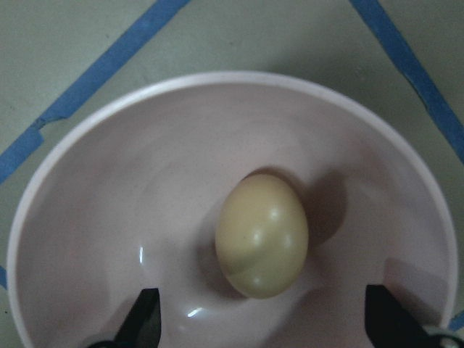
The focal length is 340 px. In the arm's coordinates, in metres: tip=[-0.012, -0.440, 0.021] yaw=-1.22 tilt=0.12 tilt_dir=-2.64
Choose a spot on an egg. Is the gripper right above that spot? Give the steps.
Egg: pixel (262, 231)
Where the gripper would land: (260, 295)
Gap right in the image ~ 0.001 m
Gap up in the image ~ 0.036 m
Image right, in the arm's axes = (cos(yaw), sin(yaw)) = (cos(-1.22), sin(-1.22)) = (0.344, -0.939)
Image up, in the arm's axes = (-sin(yaw), cos(yaw)) = (0.939, 0.344)
Move = gap right * image right + gap up * image up = 0.001 * (0.344, -0.939) + 0.036 * (0.939, 0.344) = (0.034, 0.011) m
New position = tip + move = (-0.012, -0.440) + (0.034, 0.011) = (0.022, -0.429) m
Length of the move = sqrt(0.034**2 + 0.011**2) = 0.036 m
Lined up (within 0.02 m)? 0.036 >= 0.02, so no
